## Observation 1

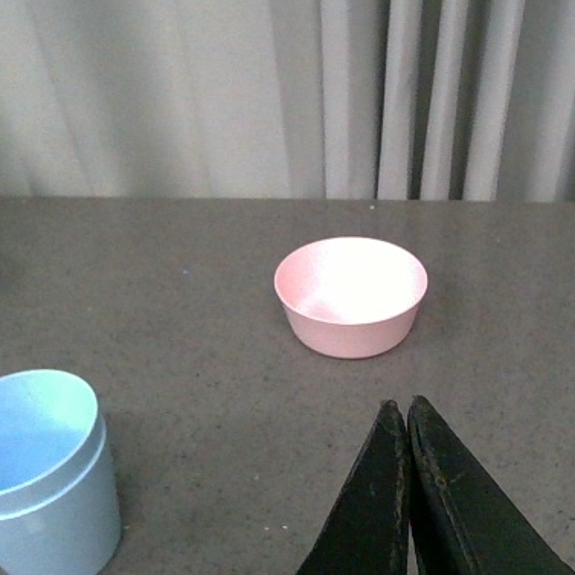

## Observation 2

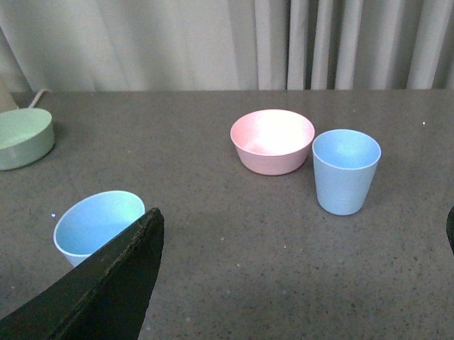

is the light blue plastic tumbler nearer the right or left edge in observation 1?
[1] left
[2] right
1
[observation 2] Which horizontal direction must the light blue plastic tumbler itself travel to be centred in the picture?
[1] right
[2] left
2
